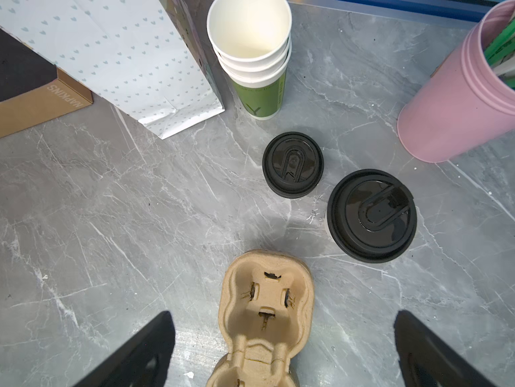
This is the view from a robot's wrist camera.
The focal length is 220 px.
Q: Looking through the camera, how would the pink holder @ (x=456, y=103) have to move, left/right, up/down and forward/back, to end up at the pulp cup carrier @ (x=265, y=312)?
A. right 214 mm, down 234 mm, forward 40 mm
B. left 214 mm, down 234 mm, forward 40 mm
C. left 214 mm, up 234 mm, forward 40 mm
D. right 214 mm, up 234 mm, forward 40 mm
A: B
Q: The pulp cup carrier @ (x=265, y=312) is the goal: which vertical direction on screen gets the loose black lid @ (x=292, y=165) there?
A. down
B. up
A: A
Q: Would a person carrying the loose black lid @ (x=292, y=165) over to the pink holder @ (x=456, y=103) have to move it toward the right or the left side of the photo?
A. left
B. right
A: B
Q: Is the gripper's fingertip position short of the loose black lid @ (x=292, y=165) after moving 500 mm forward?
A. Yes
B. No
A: B
